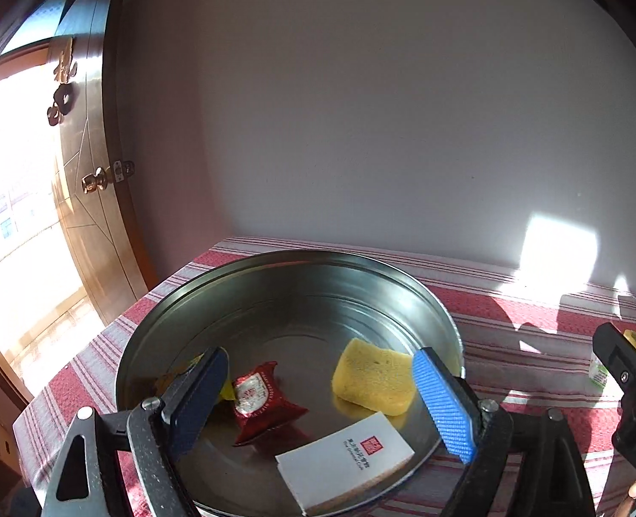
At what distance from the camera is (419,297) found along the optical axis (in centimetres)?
21.8

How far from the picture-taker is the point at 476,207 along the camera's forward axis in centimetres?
35.9

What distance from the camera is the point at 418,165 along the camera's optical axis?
37.2 centimetres

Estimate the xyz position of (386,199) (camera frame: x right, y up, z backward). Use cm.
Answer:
(11.4, 10.0, -42.0)

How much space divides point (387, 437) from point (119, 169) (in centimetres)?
74.2

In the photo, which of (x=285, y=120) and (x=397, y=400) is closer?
(x=397, y=400)

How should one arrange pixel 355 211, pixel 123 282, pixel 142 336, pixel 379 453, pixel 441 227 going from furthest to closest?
1. pixel 123 282
2. pixel 355 211
3. pixel 441 227
4. pixel 142 336
5. pixel 379 453

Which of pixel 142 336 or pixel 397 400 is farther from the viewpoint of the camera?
pixel 142 336

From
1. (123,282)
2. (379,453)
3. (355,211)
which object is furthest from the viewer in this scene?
(123,282)

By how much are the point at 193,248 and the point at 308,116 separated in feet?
1.573

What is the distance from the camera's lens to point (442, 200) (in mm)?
381

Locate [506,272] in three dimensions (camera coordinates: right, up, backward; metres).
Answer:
(0.308, -0.017, -0.348)

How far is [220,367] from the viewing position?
0.098m

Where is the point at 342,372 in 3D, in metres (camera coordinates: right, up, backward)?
(0.019, -0.088, -0.188)

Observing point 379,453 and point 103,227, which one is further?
point 103,227

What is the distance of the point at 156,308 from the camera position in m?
0.218

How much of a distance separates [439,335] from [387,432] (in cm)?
8.8

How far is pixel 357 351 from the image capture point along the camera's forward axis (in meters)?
0.205

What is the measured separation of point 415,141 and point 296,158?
209 mm

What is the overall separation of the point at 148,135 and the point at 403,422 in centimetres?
81.4

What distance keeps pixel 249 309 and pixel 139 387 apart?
0.158 metres

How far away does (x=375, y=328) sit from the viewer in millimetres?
257

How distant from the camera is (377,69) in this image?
1.062 feet
